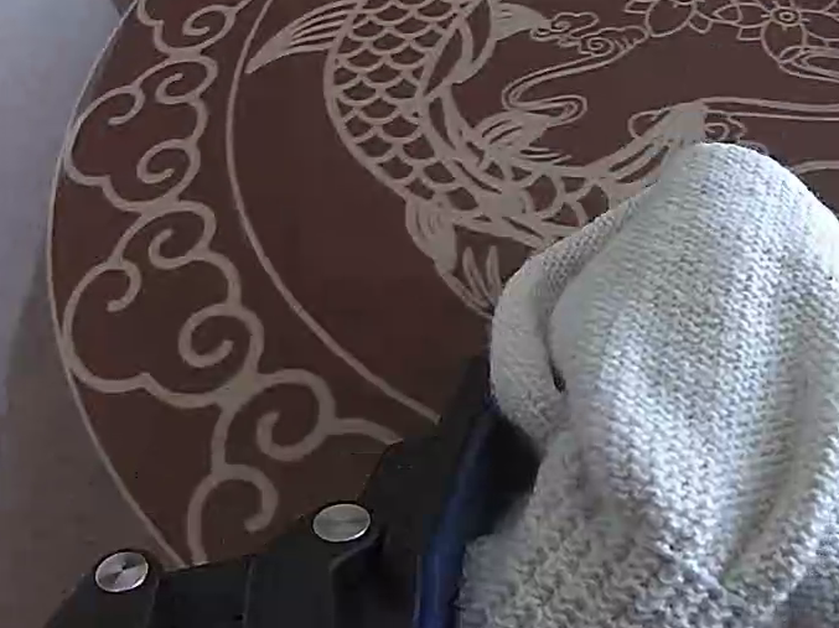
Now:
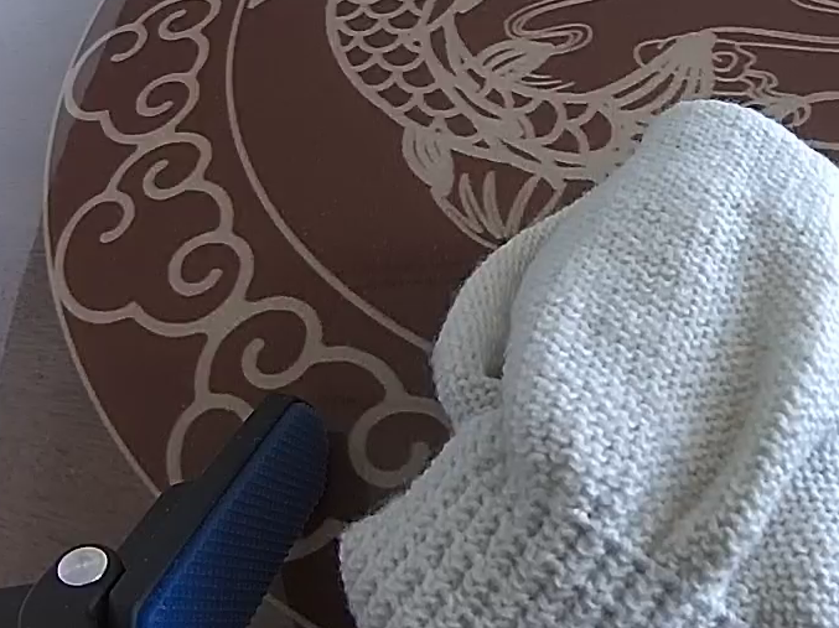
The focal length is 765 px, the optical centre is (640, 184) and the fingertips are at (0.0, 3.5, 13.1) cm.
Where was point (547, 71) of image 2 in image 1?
[544, 143]
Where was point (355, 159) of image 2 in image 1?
[358, 231]
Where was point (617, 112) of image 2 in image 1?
[614, 185]
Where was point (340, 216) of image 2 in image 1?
[347, 289]
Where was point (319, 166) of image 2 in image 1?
[323, 238]
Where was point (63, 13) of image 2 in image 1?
[58, 70]
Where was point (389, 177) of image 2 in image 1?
[394, 251]
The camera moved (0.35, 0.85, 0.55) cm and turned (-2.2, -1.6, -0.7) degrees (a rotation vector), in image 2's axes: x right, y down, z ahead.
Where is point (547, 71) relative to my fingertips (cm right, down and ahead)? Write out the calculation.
In image 1: (544, 143)
Lens distortion: small
Without the rotation = (544, 143) rotated by (2.2, 1.6, 0.7) degrees = (566, 113)
Shift in y = 113 − 71 = 42 px
Pixels from centre = 113 − 184 = -71 px
Depth = (focal length × move down − pixels from centre × move ahead) / shift = (765 × 0.85 − (-71) × 0.55) / 42 = (650.25 − (-39.05)) / 42 = 689.3 / 42 = 16.4 cm
Right of the camera = (x − centre x) × depth / focal length = (547 − 640) × 16.4 / 765 = -2.0 cm
Down from the camera = (y − centre y) × depth / focal length = (71 − 184) × 16.4 / 765 = -2.4 cm
From the fingertips = (right, down, depth) − fingertips = (-2.0, -2.4, 16.4) − (0.0, 3.5, 13.1) = (-2.0, -5.9, 3.3) cm
Between the fingers? no
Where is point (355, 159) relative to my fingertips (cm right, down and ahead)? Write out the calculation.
In image 1: (358, 231)
Lens distortion: too large to triangulate
Estimated depth ≈ 14.4 cm
Right of the camera ≈ -5.7 cm
Down from the camera ≈ -0.5 cm
From the fingertips = (right, down, depth) − fingertips = (-5.7, -0.5, 14.4) − (0.0, 3.5, 13.1) = (-5.7, -4.0, 1.3) cm
Between the fingers? no
